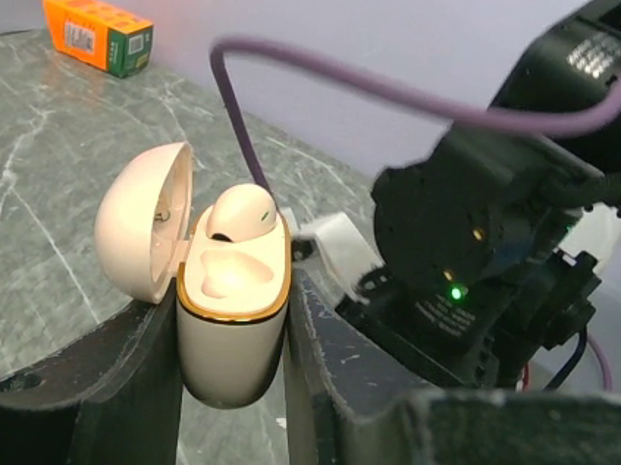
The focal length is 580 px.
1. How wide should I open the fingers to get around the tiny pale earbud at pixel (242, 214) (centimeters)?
1.5
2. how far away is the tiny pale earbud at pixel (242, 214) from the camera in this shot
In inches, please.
5.1
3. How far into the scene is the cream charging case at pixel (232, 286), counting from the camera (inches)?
4.4
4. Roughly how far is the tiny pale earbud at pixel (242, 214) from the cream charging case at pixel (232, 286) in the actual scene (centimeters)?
2.2
